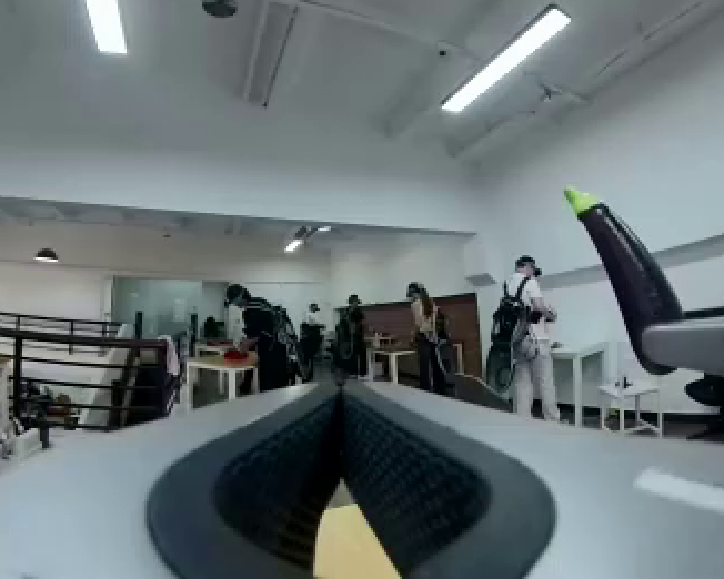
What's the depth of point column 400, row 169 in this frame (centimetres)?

Point column 400, row 169 sits about 383.2 centimetres away.

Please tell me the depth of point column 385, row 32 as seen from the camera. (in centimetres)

The camera is 235.4 centimetres from point column 385, row 32.

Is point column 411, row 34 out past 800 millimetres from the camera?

yes

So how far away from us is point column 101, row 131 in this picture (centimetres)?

Close to 238.0 centimetres.

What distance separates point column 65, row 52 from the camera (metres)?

The camera is 2.035 metres from point column 65, row 52.

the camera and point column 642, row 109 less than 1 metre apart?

no

